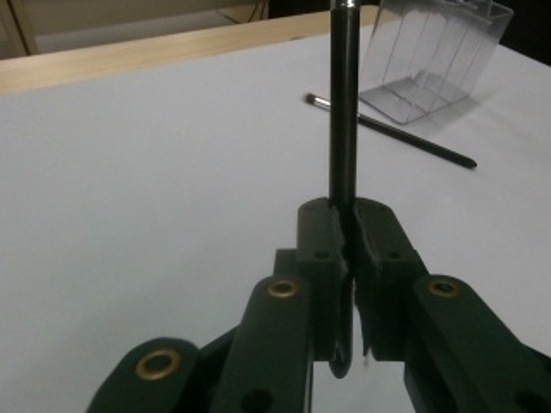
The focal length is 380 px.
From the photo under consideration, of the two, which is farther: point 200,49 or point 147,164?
point 200,49

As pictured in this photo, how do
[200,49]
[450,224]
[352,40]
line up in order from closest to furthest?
[352,40]
[450,224]
[200,49]

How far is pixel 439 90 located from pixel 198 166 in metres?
0.218

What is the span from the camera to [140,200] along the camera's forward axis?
221 millimetres

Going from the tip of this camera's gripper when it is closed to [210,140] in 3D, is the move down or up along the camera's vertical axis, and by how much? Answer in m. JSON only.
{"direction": "up", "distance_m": 0.054}

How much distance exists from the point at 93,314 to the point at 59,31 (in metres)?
1.410

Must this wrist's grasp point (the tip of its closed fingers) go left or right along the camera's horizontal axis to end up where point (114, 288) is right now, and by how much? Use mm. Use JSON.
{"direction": "left", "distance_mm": 94}

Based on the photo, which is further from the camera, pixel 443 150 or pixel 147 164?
pixel 443 150

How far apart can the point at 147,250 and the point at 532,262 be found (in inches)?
9.00

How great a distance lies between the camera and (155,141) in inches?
10.22

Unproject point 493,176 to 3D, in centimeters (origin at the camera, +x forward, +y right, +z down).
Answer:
(28.0, 17.1, -2.4)

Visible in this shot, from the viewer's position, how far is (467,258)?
0.217 m

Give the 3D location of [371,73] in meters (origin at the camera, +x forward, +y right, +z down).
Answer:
(0.315, 0.082, -0.115)

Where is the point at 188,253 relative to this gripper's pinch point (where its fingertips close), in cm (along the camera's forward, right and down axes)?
(8.6, -6.4, 1.7)

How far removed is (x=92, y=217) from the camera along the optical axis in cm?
20.8

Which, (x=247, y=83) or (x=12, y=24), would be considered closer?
(x=247, y=83)

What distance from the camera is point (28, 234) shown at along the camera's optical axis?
0.196 metres

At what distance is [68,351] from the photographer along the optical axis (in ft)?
0.518

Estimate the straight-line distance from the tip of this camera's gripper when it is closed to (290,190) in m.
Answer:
0.131

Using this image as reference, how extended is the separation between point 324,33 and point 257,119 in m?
0.257

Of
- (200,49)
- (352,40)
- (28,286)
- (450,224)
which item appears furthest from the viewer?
(200,49)

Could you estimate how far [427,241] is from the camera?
8.78 inches

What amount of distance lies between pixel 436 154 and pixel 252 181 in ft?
0.503

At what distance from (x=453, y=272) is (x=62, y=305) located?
0.200 metres

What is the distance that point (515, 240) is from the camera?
0.233 metres

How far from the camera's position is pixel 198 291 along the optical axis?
0.183 meters

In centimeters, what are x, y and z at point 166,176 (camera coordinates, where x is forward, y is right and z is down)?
(23.7, -6.7, -1.9)
